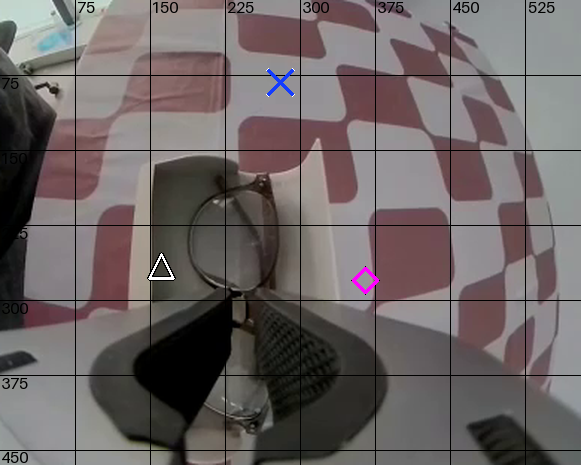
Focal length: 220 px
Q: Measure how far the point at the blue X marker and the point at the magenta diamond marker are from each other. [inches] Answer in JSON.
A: {"answer_in": 6.3}
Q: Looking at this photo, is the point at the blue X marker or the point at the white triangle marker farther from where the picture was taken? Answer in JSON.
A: {"answer": "point at the blue X marker"}
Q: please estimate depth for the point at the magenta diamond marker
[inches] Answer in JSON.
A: {"answer_in": 6.1}
